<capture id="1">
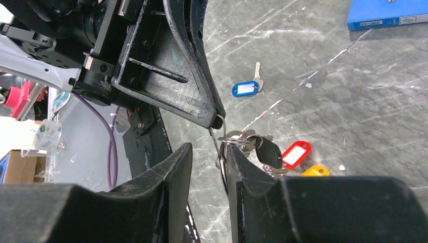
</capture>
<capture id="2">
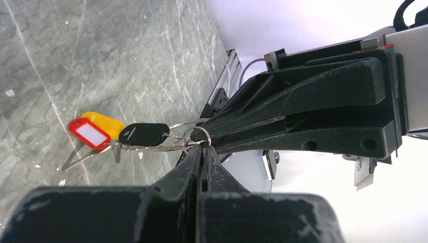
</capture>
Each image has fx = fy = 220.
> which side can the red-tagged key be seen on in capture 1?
Right
